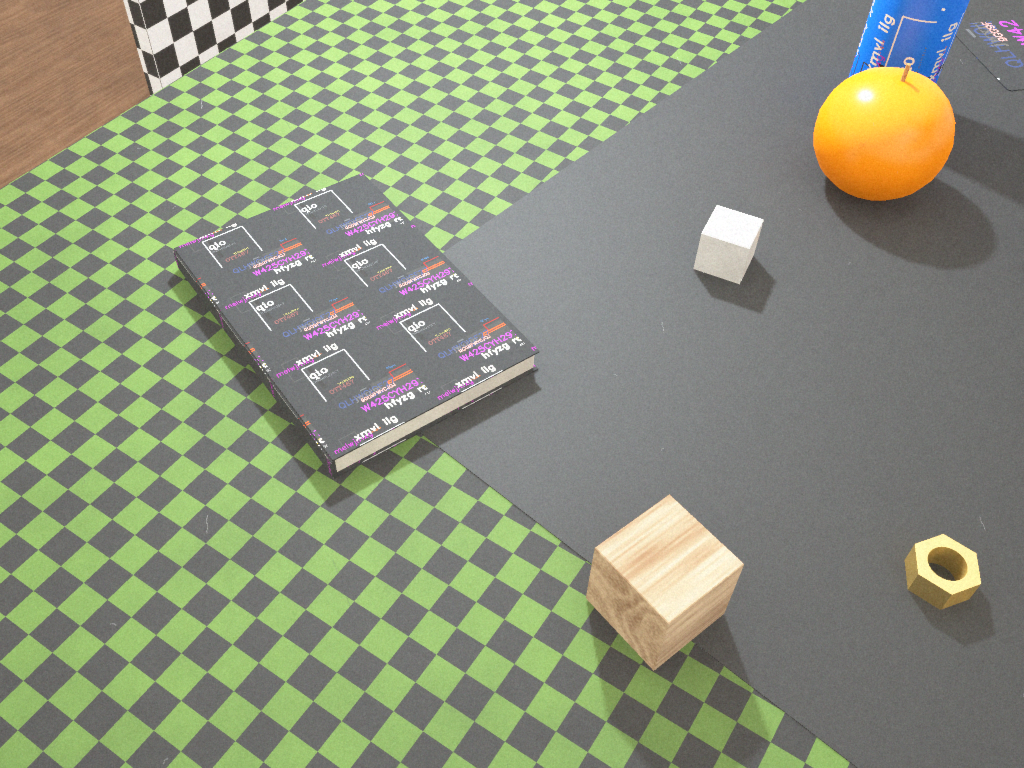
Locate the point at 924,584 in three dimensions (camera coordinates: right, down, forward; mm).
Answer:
(173, 84, 416)

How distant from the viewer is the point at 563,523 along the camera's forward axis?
44.2cm

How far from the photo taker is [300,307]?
50.5 centimetres

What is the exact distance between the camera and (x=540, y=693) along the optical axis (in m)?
0.391

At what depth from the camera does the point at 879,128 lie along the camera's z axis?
54.5 cm

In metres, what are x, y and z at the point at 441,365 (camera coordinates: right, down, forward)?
(-0.034, -0.009, 0.482)

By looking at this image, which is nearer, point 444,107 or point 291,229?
point 291,229

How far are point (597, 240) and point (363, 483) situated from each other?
0.677 ft

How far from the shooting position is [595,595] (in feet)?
1.339

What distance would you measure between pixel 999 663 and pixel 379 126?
0.457 meters

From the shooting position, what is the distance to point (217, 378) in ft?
1.613

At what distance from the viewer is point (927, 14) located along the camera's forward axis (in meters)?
0.581

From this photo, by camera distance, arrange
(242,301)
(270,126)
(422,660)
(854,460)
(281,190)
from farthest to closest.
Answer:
(270,126)
(281,190)
(242,301)
(854,460)
(422,660)

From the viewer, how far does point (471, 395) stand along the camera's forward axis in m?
0.482

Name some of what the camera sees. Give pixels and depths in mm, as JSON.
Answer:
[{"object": "cube", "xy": [662, 580], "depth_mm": 378}, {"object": "nut", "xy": [952, 562], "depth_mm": 428}]

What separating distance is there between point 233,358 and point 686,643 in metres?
0.261

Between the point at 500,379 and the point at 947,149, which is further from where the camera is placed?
the point at 947,149

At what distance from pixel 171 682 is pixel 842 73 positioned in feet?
1.885
